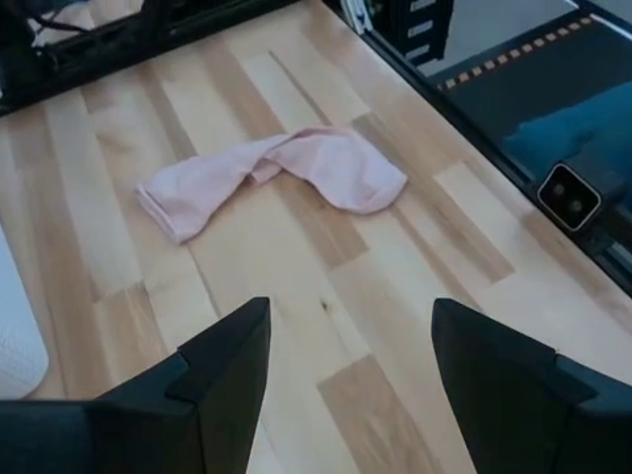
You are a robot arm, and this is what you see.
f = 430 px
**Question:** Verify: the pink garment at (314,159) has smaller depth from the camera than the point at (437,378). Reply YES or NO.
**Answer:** NO

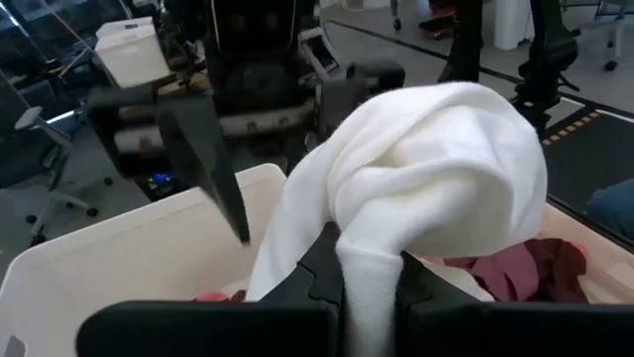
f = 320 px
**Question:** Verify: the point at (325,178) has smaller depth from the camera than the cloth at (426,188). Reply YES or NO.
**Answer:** NO

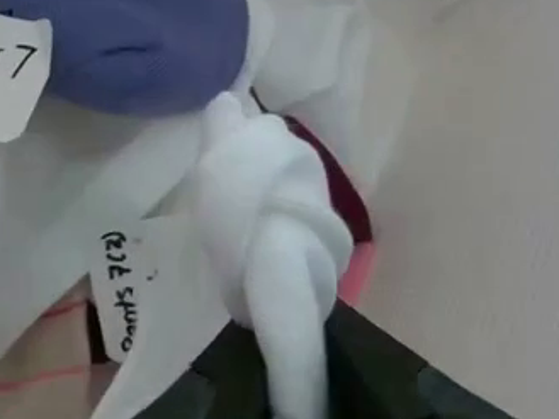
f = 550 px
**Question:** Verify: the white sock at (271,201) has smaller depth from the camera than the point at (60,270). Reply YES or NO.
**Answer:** YES

